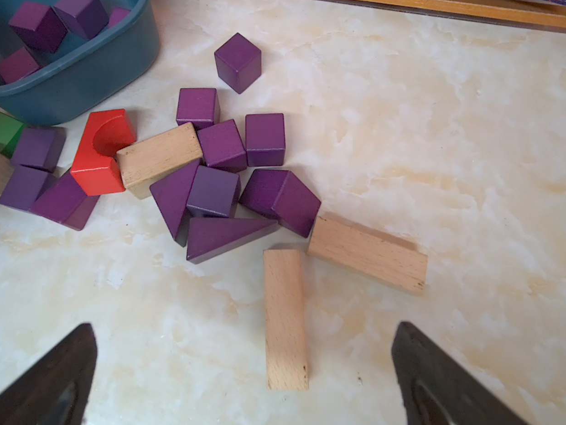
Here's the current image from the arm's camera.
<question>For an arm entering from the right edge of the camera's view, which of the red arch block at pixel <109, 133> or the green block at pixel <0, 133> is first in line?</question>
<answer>the red arch block</answer>
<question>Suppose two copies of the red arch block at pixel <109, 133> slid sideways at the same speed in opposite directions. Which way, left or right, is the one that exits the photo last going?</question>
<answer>right</answer>
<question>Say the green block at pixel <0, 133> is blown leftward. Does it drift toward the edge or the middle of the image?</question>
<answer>the edge</answer>
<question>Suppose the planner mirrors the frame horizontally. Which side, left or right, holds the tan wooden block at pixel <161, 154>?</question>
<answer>right</answer>
